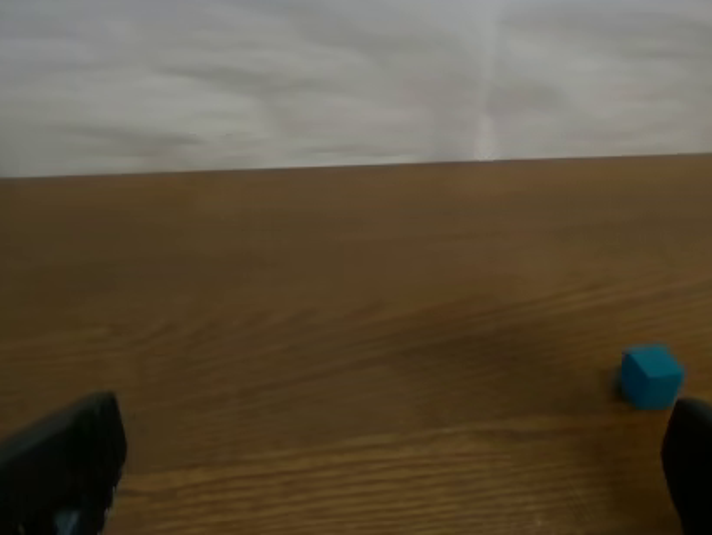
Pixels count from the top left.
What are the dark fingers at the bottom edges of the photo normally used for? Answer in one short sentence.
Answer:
They are normally used for grasping and holding objects.
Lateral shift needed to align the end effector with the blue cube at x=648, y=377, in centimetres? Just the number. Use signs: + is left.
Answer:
-14.4
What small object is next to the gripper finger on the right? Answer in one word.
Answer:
Cube
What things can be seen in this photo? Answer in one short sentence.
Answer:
A small blue cube on a brown wooden surface, a pale backdrop behind it, and two dark gripper fingers are in view.
